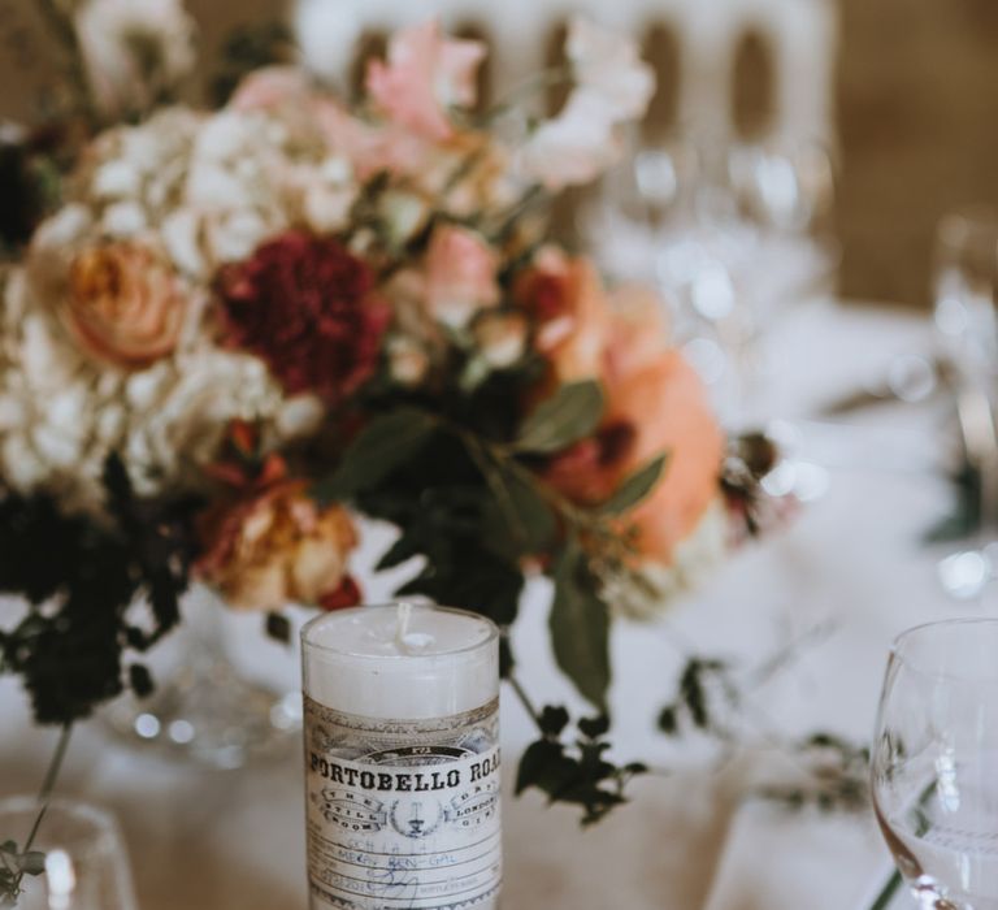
Query: What would you say the width of the peach rose @ <647, 429> is?
A. 270 mm
B. 78 mm
C. 145 mm
Result: B.
Query: What's the range from the camera to the peach rose @ <647, 429>?
A. 908 mm
B. 6235 mm
C. 1726 mm
D. 3280 mm
Result: A.
Query: Give your best guess for how wide the glass vase @ <216, 687> is.
A. 237 mm
B. 488 mm
C. 115 mm
Result: C.
Query: width of the dark red carnation @ <306, 313>?
A. 175 mm
B. 70 mm
C. 111 mm
D. 275 mm
Result: B.
Query: How big is the peach rose @ <647, 429> along its longest side?
A. 39 mm
B. 70 mm
C. 126 mm
Result: C.
Query: Give me the width of the white pillar candle @ <403, 759>, please.
A. 295 mm
B. 68 mm
C. 33 mm
D. 142 mm
Result: B.
Query: Which object, the white pillar candle @ <403, 759> or the dark red carnation @ <306, 313>, has more distance to the camera?
A. the white pillar candle
B. the dark red carnation
Result: B.
